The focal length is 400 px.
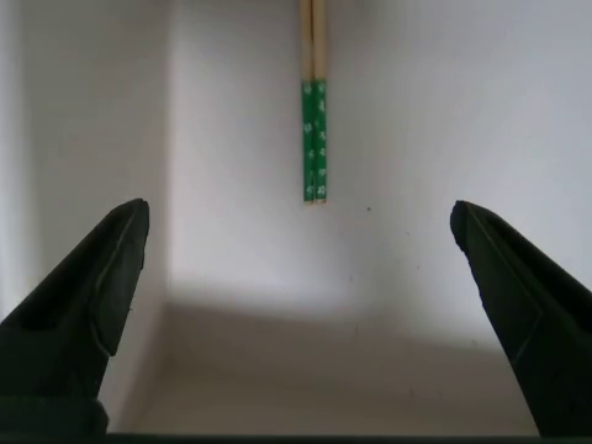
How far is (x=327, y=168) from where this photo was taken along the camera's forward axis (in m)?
0.270

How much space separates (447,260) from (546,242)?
0.066m

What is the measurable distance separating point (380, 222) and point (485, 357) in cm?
13.2

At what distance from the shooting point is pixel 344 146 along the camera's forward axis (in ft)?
0.870

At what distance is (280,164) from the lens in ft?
0.883

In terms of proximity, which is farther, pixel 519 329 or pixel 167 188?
pixel 167 188

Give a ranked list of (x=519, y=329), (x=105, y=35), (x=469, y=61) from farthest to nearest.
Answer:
1. (x=469, y=61)
2. (x=105, y=35)
3. (x=519, y=329)

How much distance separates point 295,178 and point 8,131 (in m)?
0.169

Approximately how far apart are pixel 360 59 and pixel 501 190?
5.01 inches

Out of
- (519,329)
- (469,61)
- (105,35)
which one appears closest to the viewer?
(519,329)

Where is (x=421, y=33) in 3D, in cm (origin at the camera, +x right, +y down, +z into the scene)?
(7.2, -10.9, 23.8)

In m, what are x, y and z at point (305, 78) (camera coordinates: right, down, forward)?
(0.005, -0.087, 0.245)

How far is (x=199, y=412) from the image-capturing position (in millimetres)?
267

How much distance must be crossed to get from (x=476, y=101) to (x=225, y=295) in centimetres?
21.3

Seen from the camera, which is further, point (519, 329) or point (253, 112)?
point (253, 112)

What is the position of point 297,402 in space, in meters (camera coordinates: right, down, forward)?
(0.001, 0.129, 0.289)

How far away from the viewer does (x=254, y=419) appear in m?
0.269

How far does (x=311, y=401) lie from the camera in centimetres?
29.3

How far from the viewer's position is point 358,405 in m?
0.297

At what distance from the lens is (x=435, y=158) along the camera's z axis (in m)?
0.270

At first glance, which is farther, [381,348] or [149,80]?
[381,348]

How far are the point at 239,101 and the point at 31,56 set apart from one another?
0.443ft

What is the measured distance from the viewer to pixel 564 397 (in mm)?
87
